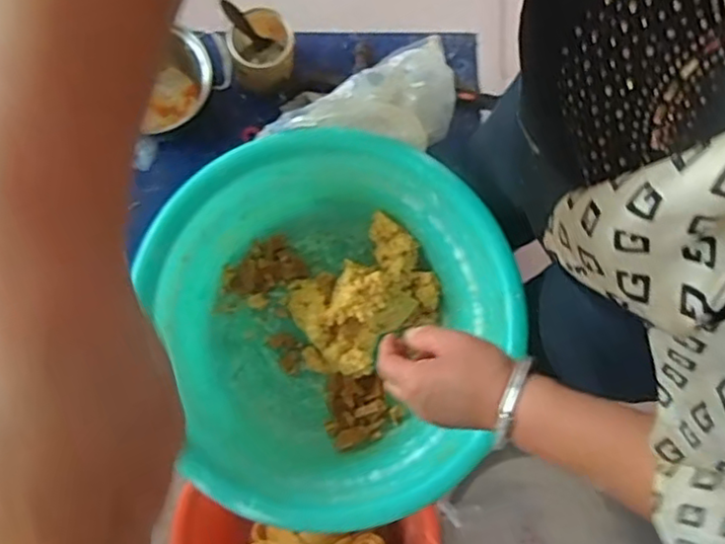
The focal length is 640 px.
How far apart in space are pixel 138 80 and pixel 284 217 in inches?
25.93

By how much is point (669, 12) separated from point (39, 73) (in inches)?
7.17

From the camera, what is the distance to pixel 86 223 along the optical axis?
0.566ft

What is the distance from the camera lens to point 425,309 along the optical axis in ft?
2.833

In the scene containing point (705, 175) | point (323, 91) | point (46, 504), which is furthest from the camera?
point (323, 91)

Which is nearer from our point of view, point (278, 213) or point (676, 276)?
point (676, 276)

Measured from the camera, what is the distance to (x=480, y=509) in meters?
1.120

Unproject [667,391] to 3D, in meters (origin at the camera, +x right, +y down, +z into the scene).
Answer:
(0.138, 0.054, 0.298)

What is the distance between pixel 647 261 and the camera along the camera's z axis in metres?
0.233

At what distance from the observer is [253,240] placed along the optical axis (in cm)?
85.4

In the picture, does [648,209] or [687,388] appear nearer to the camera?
[648,209]

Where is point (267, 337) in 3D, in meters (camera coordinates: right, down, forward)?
(-0.127, 0.087, 0.857)

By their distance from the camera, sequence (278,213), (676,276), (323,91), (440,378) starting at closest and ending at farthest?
(676,276)
(440,378)
(278,213)
(323,91)

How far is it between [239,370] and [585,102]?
2.240 feet

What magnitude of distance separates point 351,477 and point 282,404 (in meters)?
0.147

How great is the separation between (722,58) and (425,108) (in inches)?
26.23

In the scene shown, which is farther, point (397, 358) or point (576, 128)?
point (397, 358)

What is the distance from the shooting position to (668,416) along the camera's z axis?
30.5cm

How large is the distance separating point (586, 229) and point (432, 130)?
63.7 centimetres

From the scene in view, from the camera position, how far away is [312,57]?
2.998ft

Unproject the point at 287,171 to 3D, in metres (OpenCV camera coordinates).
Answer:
(-0.091, -0.121, 0.773)

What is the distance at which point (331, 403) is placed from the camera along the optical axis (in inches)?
33.67

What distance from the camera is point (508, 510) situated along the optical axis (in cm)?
116.3
